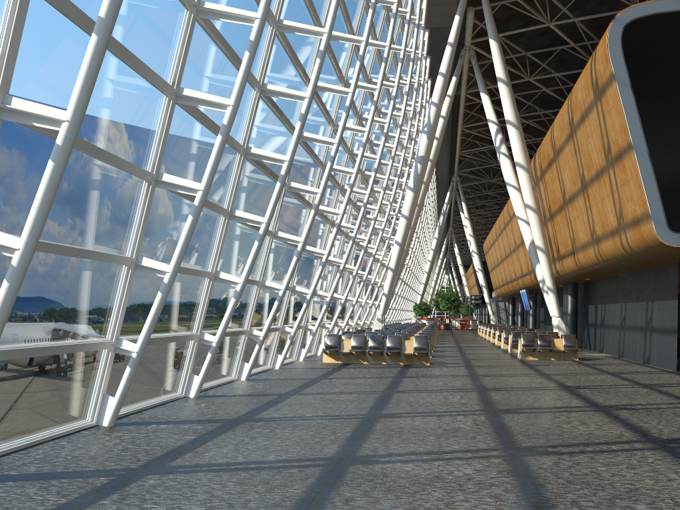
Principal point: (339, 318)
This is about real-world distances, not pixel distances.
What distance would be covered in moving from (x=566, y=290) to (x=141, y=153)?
23.9 meters

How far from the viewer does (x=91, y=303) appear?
7088 millimetres

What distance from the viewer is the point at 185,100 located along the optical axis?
7.51 metres

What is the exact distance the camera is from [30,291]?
600 cm

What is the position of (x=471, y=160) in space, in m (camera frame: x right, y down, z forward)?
(12.89, -15.47, 57.25)

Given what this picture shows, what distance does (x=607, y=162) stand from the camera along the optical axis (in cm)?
1483

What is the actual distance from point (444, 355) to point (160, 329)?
14.2 meters

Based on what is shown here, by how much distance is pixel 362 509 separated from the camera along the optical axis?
14.9 feet

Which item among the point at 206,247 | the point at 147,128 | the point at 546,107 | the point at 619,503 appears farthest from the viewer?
the point at 546,107

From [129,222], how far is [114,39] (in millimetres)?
2166

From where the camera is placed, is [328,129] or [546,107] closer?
[328,129]

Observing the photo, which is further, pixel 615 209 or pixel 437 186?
pixel 437 186

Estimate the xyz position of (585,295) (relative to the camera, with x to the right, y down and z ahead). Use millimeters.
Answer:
(11202, -1068, 26728)

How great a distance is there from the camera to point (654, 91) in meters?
17.7

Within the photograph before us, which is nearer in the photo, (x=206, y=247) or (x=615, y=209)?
(x=206, y=247)

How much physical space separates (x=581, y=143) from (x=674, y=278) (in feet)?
15.1

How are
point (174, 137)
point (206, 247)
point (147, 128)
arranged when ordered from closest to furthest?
point (147, 128) < point (174, 137) < point (206, 247)

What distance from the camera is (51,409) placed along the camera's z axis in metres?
6.87

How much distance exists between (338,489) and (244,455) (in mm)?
1550

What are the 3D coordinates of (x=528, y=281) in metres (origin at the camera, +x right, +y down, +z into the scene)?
(10.34, -2.01, 32.16)

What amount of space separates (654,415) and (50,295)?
854 centimetres

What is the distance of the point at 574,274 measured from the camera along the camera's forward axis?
22251 mm

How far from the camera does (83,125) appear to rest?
6118 mm
